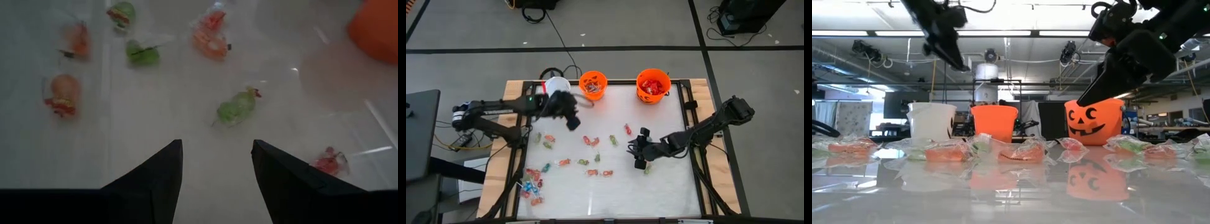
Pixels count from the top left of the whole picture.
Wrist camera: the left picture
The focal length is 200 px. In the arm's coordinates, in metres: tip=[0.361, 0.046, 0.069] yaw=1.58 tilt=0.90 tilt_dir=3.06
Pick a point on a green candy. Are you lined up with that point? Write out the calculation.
Green candy: pixel (236, 107)
Going straight down, the gripper lands at: (202, 180)
Error right in the image ≈ 0.036 m
Error up in the image ≈ 0.075 m
Image right, in the arm's axes = (cos(yaw), sin(yaw)) = (cos(1.58), sin(1.58)) = (-0.009, 1.000)
Image up, in the arm's axes = (-sin(yaw), cos(yaw)) = (-1.000, -0.009)
Move = error right × image right + error up × image up = 0.036 × (-0.009, 1.000) + 0.075 × (-1.000, -0.009) = (-0.075, 0.035) m
New position = tip + move = (0.361, 0.046) + (-0.075, 0.035) = (0.286, 0.081) m
Length of the move = √((-0.075)² + 0.035²) = 0.083 m
Lined up (within 0.02 m)? 0.083 ≥ 0.02, so no
